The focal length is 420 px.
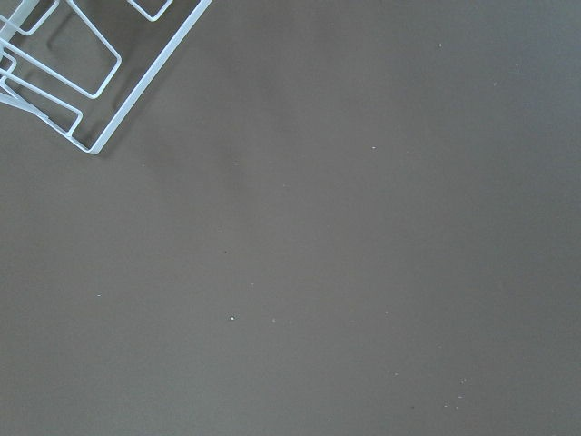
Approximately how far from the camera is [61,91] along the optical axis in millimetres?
383

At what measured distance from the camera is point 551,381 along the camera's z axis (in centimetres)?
38.1

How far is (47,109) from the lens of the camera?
38.3 centimetres

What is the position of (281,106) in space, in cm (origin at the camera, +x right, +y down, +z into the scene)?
(-0.8, -10.2, 38.0)

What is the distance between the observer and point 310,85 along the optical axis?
379 millimetres

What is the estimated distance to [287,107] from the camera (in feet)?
1.25

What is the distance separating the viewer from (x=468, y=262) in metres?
0.38

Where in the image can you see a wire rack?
(82,63)

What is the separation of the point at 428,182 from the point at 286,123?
137 millimetres

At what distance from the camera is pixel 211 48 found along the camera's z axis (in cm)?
37.9

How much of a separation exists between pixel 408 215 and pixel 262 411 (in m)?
0.22

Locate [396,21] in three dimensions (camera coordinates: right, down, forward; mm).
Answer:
(94, -178, 377)

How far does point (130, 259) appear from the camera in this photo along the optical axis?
0.39 metres

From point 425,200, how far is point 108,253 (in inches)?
11.46

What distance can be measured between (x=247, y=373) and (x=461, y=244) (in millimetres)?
226
